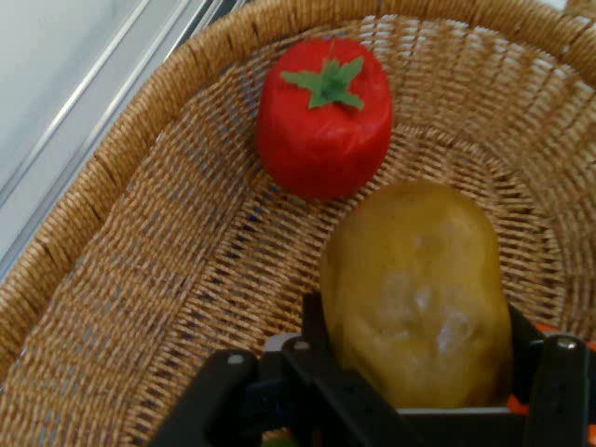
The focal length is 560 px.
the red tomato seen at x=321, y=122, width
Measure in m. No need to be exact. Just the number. 0.07
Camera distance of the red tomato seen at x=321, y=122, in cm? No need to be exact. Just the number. 26
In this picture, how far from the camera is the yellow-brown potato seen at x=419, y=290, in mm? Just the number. 141
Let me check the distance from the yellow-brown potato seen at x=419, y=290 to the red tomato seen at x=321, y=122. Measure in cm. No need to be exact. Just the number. 13
